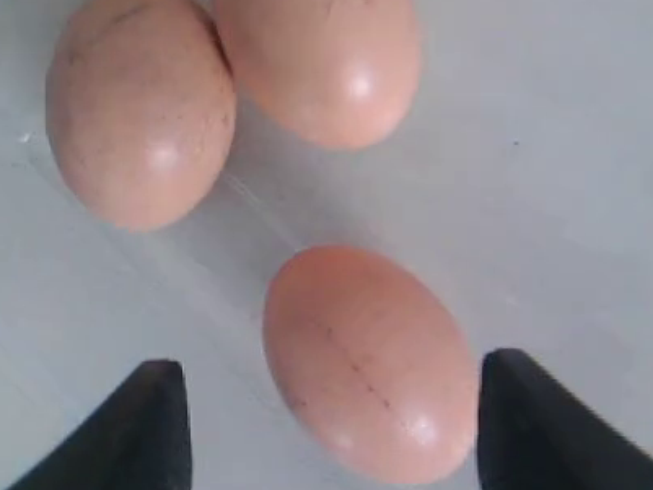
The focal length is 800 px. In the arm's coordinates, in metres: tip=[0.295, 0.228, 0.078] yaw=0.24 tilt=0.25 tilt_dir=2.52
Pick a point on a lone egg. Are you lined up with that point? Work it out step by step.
Lone egg: pixel (370, 362)
Spot straight below the gripper: (364, 311)
Gap right in the image ≈ 0.002 m
Gap up in the image ≈ -0.009 m
Image right, in the arm's axes = (cos(yaw), sin(yaw)) = (cos(0.24), sin(0.24)) = (0.971, 0.238)
Image up, in the arm's axes = (-sin(yaw), cos(yaw)) = (-0.238, 0.971)
Move = gap right × image right + gap up × image up = 0.002 × (0.971, 0.238) + (-0.009) × (-0.238, 0.971) = (0.004, -0.008) m
New position = tip + move = (0.295, 0.228) + (0.004, -0.008) = (0.299, 0.220) m
Length of the move = √(0.004² + (-0.008)²) = 0.009 m
Lined up (within 0.02 m)? 0.009 < 0.02, so yes
